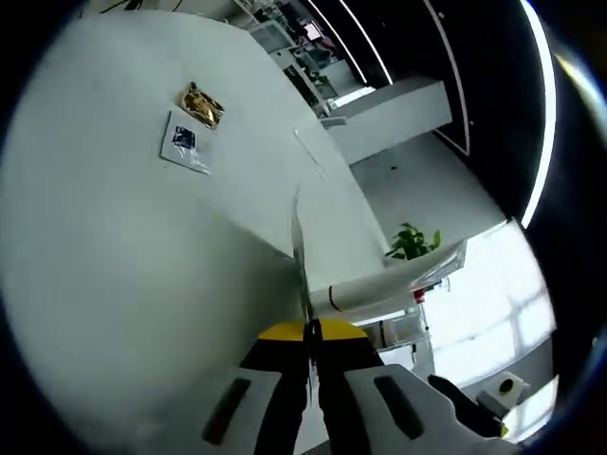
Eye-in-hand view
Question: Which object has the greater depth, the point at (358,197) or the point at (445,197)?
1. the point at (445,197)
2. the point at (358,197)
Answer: 1

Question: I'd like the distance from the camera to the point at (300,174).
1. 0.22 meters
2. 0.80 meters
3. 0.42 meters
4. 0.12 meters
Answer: 3

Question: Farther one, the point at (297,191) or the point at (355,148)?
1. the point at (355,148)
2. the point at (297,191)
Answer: 1

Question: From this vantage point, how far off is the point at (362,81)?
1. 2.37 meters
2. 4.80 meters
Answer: 2

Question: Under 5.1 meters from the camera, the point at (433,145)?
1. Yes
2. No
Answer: 1

